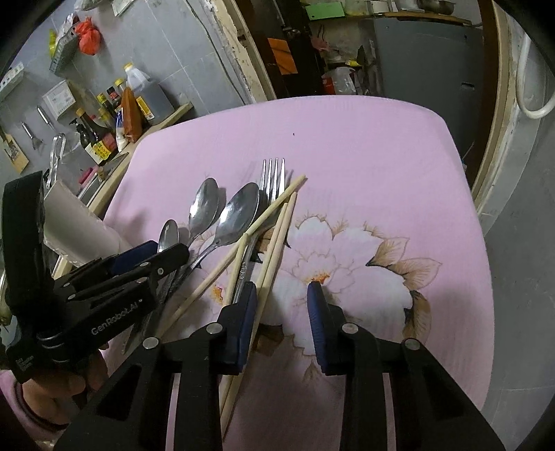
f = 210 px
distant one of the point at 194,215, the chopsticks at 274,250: The point at 194,215.
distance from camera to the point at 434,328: 3.3 inches.
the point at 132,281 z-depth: 4.1 inches.
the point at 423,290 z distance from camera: 3.9 inches.
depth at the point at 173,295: 6.2 inches.
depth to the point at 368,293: 4.4 inches.
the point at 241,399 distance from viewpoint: 3.8 inches.
